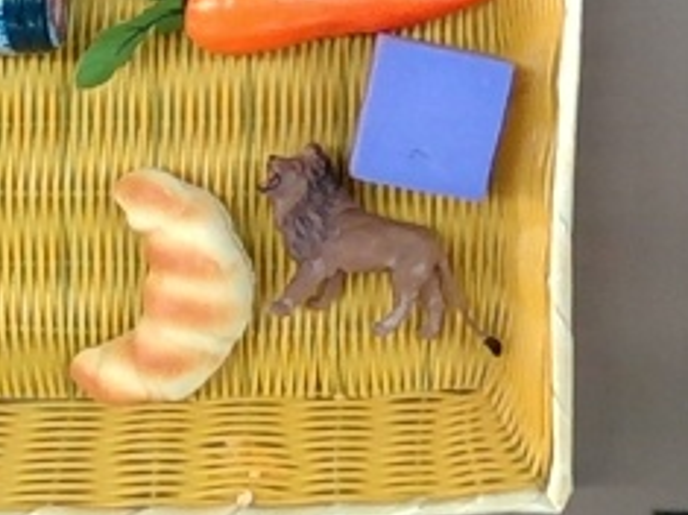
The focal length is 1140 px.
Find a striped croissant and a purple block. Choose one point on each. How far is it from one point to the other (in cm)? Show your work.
Striped croissant: at (197, 294), depth ≈ 52.3 cm
Purple block: at (431, 121), depth ≈ 49.1 cm
Gap across the image ≈ 13.3 cm
Depth gap = 52.3 - 49.1 = 3.2 cm
Total distance = sqrt(gap across the image^2 + depth gap^2) = sqrt(13.3^2 + 3.2^2) = 13.7 cm
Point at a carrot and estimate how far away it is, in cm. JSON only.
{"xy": [241, 4], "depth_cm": 50.9}
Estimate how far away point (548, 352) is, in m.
0.502
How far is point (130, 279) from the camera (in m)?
0.557
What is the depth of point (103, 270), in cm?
55.6
